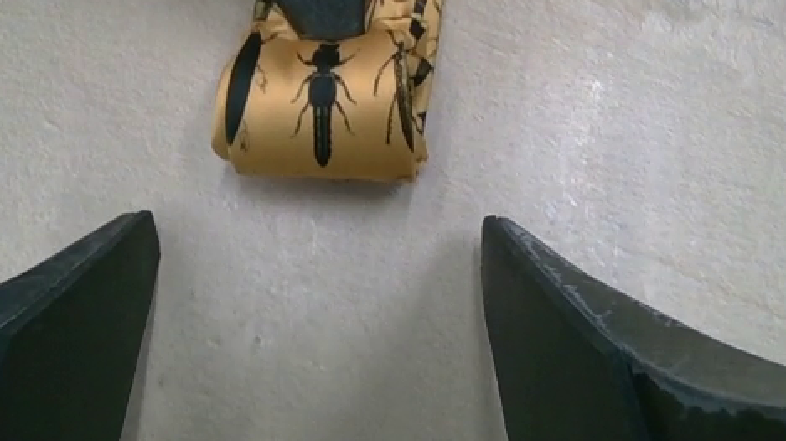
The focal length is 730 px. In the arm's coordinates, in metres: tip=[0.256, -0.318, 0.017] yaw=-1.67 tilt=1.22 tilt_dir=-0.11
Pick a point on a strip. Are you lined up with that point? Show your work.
Strip: pixel (324, 99)
Spot straight below the gripper: (316, 243)
Error right in the image ≈ 0.002 m
Error up in the image ≈ 0.023 m
Image right, in the arm's axes = (cos(yaw), sin(yaw)) = (cos(-1.67), sin(-1.67)) = (-0.099, -0.995)
Image up, in the arm's axes = (-sin(yaw), cos(yaw)) = (0.995, -0.099)
Move = error right × image right + error up × image up = 0.002 × (-0.099, -0.995) + 0.023 × (0.995, -0.099) = (0.023, -0.004) m
Goal = tip + move = (0.256, -0.318) + (0.023, -0.004) = (0.279, -0.322) m
Length of the move = √(0.023² + (-0.004)²) = 0.023 m
Lined up (within 0.02 m)? 0.023 ≥ 0.02, so no
